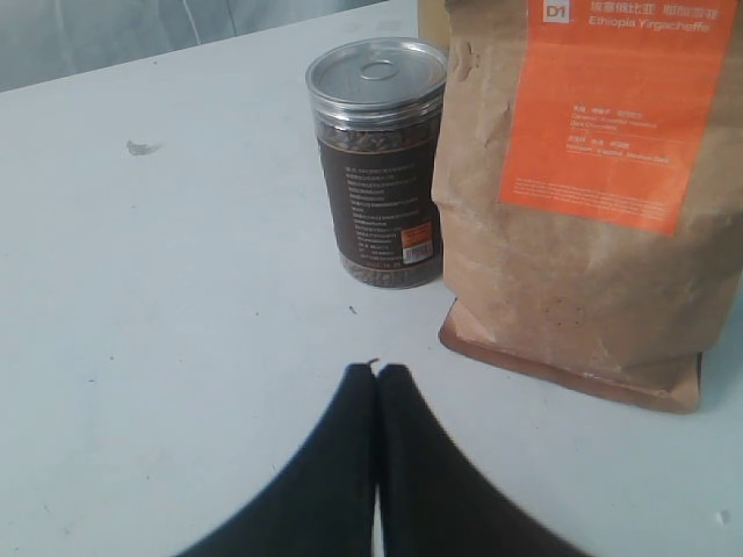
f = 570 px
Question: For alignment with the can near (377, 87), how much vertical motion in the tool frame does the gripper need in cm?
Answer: up by 5.0

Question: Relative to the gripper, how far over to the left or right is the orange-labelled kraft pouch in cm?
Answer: right by 7.9

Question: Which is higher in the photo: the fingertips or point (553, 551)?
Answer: The fingertips.

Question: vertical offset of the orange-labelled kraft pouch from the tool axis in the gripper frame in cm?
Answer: up by 2.4

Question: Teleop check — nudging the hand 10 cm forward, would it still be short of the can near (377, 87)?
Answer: Yes.

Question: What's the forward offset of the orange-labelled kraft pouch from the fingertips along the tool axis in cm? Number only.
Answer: 10.8

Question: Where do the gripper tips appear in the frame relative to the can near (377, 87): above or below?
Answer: Below.

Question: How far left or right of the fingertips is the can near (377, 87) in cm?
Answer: right by 0.2

